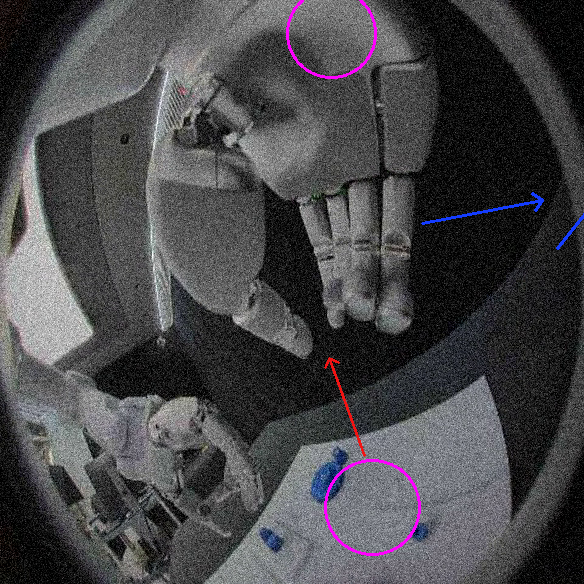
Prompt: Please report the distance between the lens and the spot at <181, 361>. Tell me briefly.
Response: 2.64 m, roughly.

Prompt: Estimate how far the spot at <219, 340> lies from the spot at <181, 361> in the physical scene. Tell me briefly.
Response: Roughly 1.88 m.

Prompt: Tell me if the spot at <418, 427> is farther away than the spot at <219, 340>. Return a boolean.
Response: False

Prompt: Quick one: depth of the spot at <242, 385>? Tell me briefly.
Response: 1.58 m.

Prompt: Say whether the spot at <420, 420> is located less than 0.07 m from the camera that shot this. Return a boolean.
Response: False

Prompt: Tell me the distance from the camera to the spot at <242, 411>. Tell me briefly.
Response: Looks like 1.76 m.

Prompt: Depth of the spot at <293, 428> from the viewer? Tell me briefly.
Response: 0.48 m or so.

